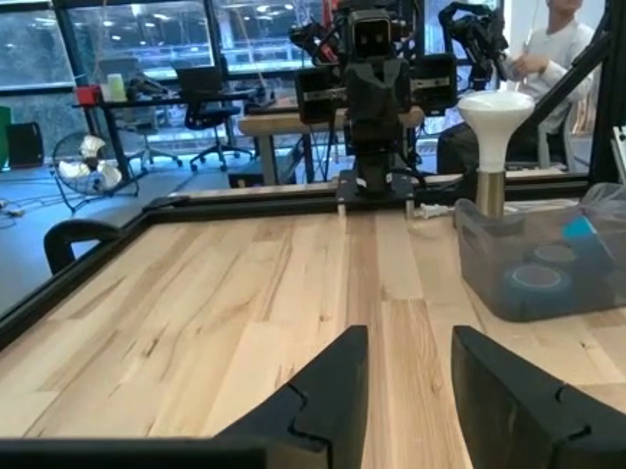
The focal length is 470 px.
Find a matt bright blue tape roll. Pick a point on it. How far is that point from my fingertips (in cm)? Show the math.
Where the fingertips would meet: pixel (413, 345), depth ≈ 11.0 cm
Matt bright blue tape roll: pixel (534, 287), depth ≈ 41.3 cm
Forward = object depth - fingertip depth = 41.3 - 11.0 = 30.3 cm
Right of the fingertips ≈ 13.6 cm
Down from the fingertips ≈ 0.2 cm
Distance = sqrt(forward^2 + right^2 + down^2) = sqrt(30.3^2 + 13.6^2 + 0.2^2) = 33.2 cm
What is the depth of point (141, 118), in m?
4.180
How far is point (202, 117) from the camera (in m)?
4.123
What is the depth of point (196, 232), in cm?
70.1
